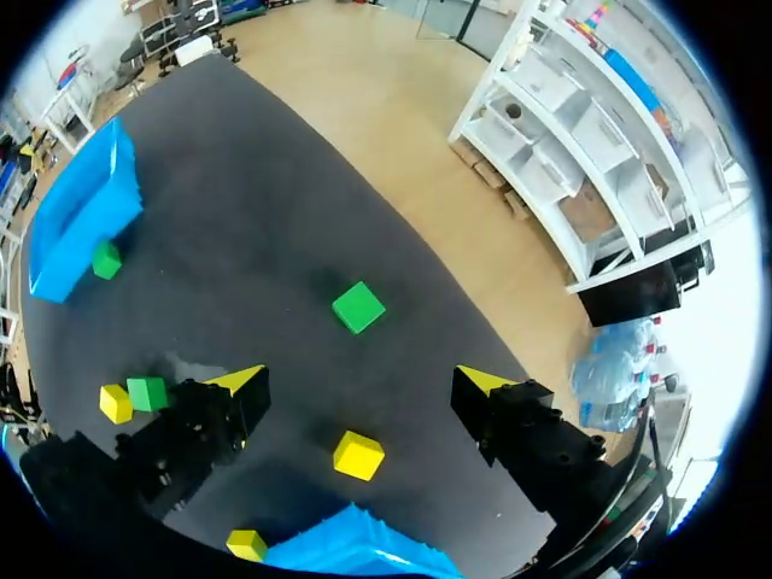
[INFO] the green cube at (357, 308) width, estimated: 3.0 cm
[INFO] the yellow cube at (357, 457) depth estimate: 16.2 cm
